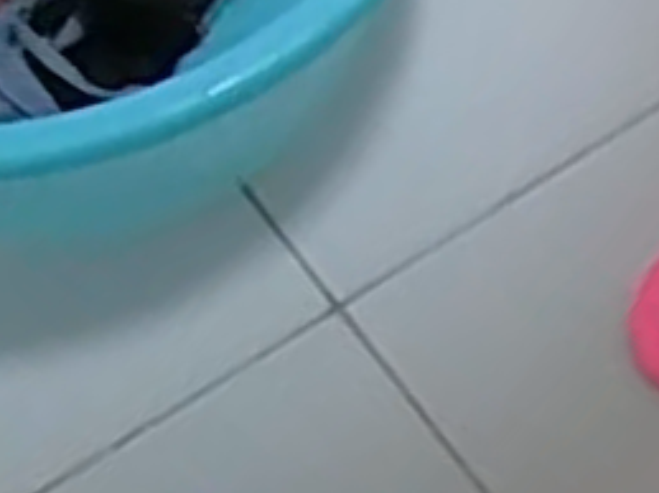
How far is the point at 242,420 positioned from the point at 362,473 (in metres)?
0.07

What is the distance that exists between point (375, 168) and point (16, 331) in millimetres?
216

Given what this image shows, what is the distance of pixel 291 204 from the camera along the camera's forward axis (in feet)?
2.99

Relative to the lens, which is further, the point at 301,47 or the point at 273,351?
the point at 273,351

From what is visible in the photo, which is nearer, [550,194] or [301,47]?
[301,47]

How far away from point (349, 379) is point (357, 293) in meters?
0.04

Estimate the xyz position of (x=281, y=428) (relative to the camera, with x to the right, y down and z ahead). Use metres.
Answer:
(-0.024, 0.092, 0.868)

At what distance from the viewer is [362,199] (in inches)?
36.36

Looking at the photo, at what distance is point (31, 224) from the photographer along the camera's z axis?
870 mm

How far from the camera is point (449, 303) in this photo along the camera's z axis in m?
0.89

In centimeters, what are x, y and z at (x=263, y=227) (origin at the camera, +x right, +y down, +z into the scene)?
(-3.5, -1.0, 90.1)

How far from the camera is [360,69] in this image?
951 mm

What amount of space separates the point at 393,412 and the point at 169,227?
0.496 ft

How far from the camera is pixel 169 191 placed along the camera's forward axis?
2.948 feet

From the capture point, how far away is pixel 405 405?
2.893 feet

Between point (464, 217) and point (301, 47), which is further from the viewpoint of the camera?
point (464, 217)

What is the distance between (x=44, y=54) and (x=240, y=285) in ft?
0.53

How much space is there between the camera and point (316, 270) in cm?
88.5

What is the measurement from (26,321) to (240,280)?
11.1cm

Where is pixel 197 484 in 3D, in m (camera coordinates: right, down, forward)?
(-0.066, 0.119, 0.856)

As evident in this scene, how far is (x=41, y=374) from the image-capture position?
86.1 cm
